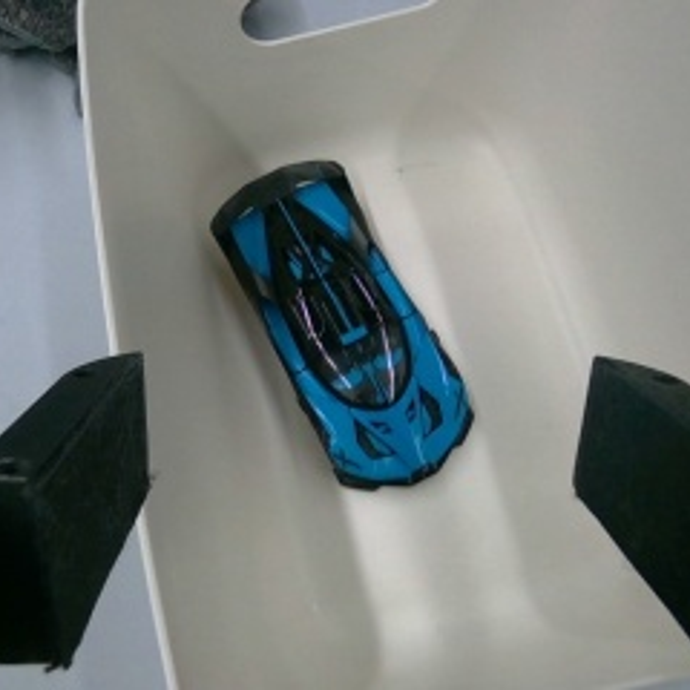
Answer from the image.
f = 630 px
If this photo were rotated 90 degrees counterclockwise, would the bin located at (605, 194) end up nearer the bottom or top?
Top.
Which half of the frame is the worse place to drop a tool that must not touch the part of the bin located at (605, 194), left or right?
Right.
